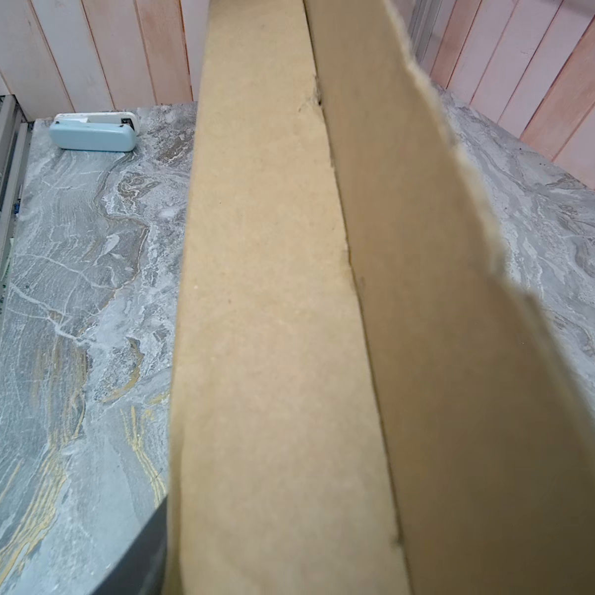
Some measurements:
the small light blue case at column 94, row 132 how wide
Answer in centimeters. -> 5.0cm
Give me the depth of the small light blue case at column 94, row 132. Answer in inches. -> 16.9in
